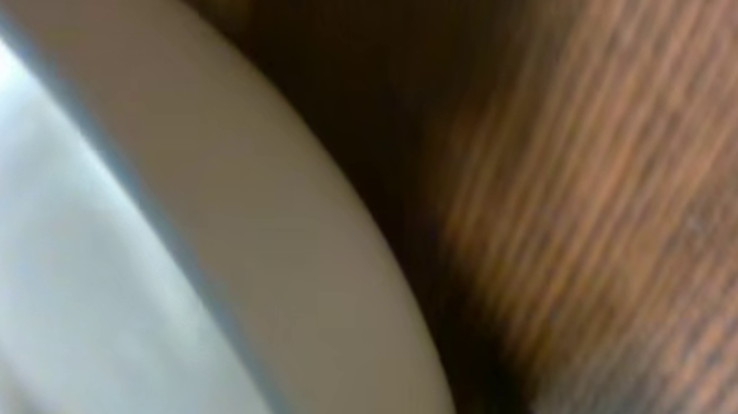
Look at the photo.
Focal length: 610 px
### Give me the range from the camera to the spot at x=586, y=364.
89 millimeters

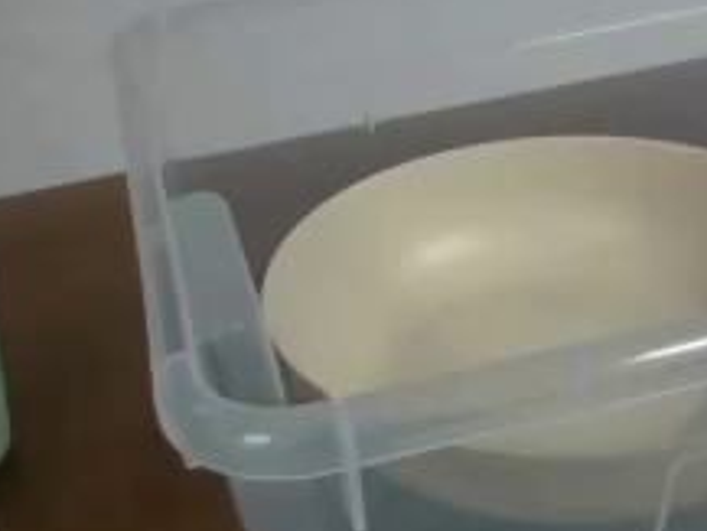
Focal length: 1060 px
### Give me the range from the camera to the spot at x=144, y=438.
411 millimeters

